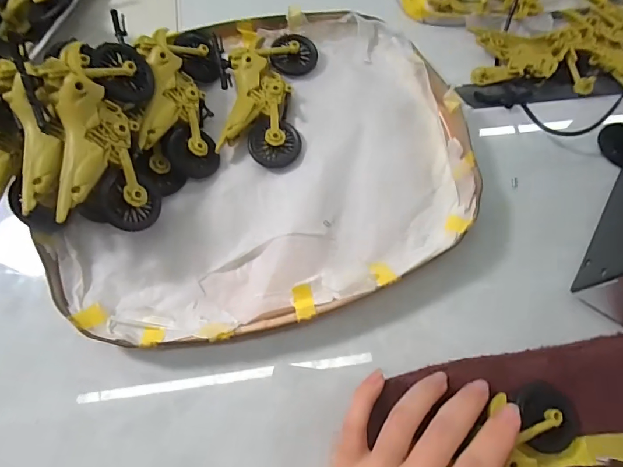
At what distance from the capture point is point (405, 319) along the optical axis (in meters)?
0.265

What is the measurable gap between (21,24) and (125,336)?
0.251 metres

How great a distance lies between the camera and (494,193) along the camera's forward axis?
306 mm

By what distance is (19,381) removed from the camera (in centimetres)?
24.7

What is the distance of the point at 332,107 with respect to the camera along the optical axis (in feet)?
1.055

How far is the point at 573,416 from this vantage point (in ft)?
0.779

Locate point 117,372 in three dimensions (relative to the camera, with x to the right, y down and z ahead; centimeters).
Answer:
(-11.9, 8.5, 24.9)

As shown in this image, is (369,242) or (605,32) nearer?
(369,242)

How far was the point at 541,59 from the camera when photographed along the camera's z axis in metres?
0.334

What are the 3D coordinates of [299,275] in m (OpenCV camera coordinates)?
(-0.008, 0.028, 0.265)

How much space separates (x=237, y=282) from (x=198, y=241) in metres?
0.040

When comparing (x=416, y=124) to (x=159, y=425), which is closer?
(x=159, y=425)

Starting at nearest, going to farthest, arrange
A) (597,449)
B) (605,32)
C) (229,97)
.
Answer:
(597,449) < (229,97) < (605,32)

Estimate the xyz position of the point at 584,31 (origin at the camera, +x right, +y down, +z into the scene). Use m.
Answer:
(0.239, -0.177, 0.353)

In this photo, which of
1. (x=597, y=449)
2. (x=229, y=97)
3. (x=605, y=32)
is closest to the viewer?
(x=597, y=449)

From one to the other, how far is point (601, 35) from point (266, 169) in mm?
311

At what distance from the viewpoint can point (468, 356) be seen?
0.848 feet

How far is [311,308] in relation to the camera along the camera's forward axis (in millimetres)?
258

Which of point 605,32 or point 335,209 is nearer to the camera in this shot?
point 335,209

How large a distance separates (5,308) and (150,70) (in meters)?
0.183

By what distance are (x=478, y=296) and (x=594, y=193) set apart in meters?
0.125

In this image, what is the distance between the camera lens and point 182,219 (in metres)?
0.281

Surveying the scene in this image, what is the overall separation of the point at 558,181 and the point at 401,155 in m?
0.123
